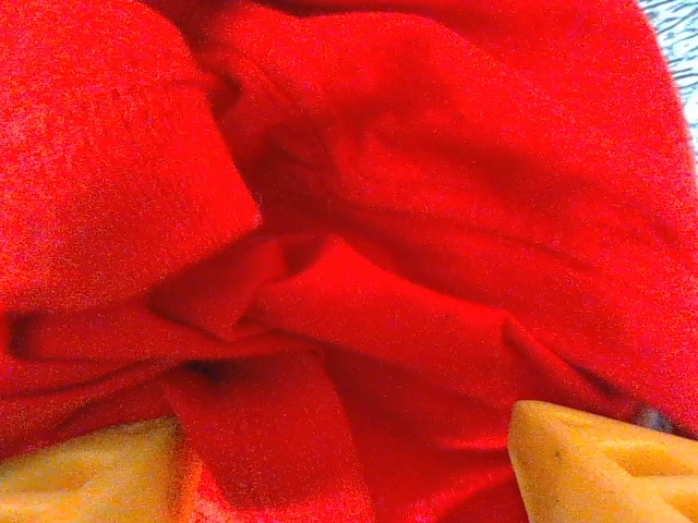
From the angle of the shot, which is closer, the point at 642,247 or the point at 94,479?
the point at 94,479

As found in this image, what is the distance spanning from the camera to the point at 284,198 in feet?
0.29

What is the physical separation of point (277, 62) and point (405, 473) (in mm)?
90

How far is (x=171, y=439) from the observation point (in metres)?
0.08

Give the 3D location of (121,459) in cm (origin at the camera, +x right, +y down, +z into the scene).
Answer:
(-3.7, 3.2, 6.8)

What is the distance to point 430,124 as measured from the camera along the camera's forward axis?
0.09 m

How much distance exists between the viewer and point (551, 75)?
3.54 inches

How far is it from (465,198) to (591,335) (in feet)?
0.12

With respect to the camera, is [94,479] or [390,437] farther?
[390,437]

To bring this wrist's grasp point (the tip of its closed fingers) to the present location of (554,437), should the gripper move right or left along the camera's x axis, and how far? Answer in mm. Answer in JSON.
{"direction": "right", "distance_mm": 35}

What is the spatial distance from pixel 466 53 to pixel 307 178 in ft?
0.13

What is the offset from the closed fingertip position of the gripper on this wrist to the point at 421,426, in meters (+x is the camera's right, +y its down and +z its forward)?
(0.014, 0.002, 0.003)

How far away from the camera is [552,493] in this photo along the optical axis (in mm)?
76

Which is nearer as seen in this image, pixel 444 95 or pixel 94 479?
pixel 94 479

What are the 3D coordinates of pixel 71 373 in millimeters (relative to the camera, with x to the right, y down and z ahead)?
(-45, 18, 67)

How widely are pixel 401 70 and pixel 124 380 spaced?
0.249ft

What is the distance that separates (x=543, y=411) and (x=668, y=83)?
0.07m

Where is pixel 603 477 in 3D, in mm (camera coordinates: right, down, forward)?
(37, 32, 61)

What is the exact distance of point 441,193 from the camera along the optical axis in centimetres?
8.6

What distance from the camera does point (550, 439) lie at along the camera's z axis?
76 mm

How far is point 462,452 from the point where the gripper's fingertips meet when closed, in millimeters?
26

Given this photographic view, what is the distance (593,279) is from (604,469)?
0.123ft

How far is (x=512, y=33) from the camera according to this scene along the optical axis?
89mm

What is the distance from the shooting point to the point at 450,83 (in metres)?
0.08
